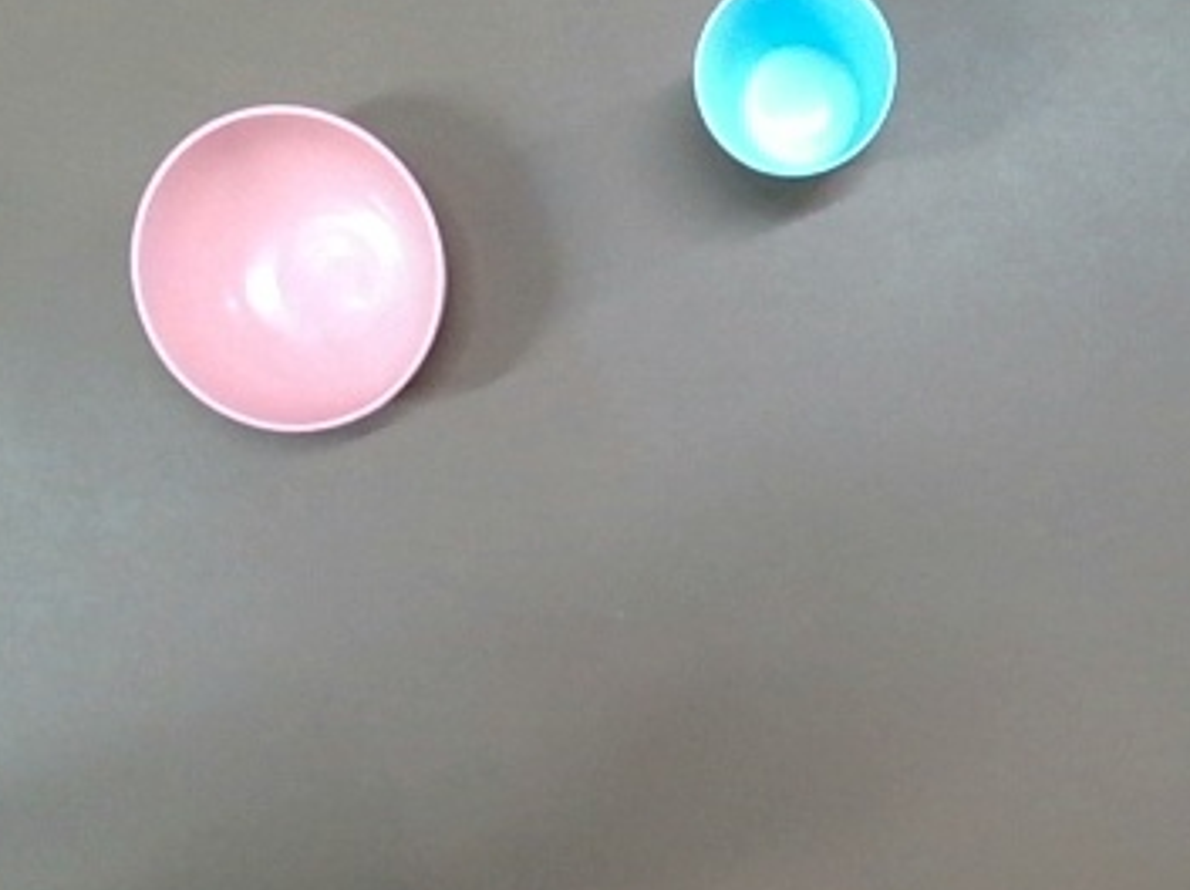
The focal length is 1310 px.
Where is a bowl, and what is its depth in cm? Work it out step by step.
Location: (281, 244)
Endpoints: (288, 106), (288, 429)
Apparent size = 429 - 106 = 323 px
Real size ≈ 13.8 cm
Distance from the camera = focal length * real size / apparent size = 1310 * 13.8 / 323 = 56.0 cm
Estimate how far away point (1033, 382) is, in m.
0.58
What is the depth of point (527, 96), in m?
0.58
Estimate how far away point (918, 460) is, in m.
0.59
